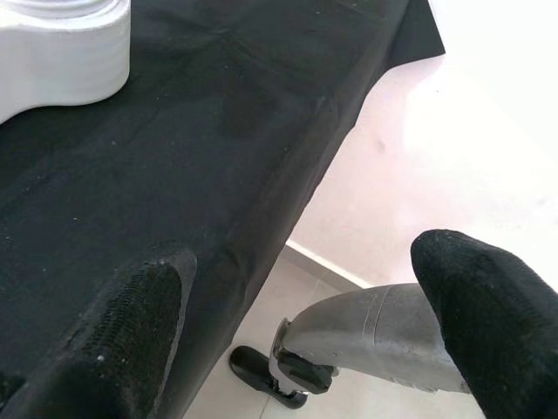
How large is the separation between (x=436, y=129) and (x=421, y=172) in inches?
3.91

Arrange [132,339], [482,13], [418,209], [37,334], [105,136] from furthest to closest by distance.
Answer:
[418,209]
[482,13]
[105,136]
[37,334]
[132,339]

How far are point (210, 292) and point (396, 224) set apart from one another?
0.727 m

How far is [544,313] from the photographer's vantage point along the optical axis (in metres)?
0.062

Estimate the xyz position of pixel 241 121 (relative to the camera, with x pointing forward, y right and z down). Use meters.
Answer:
(0.205, -0.022, -0.049)

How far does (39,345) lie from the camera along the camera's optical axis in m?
0.123

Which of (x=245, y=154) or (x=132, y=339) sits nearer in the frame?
(x=132, y=339)

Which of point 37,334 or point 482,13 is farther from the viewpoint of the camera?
point 482,13

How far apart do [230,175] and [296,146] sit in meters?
0.048

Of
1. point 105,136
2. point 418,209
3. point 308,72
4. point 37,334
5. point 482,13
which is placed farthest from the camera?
point 418,209

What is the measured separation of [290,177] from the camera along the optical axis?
0.666 ft

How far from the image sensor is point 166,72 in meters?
0.211

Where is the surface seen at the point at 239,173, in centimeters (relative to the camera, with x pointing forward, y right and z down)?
(18.7, -2.2, -1.8)

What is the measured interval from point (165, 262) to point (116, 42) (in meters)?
0.132

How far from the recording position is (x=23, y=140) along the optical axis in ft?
0.535

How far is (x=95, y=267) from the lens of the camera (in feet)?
0.462

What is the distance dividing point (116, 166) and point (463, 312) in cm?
15.3

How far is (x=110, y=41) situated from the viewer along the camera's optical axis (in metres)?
0.164

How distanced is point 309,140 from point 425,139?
1.574ft

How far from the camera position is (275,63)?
0.243 metres

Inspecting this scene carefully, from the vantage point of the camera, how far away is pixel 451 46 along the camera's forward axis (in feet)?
1.676

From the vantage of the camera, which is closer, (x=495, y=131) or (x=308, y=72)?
(x=308, y=72)

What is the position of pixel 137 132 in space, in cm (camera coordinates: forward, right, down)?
(18.2, -7.3, -3.9)
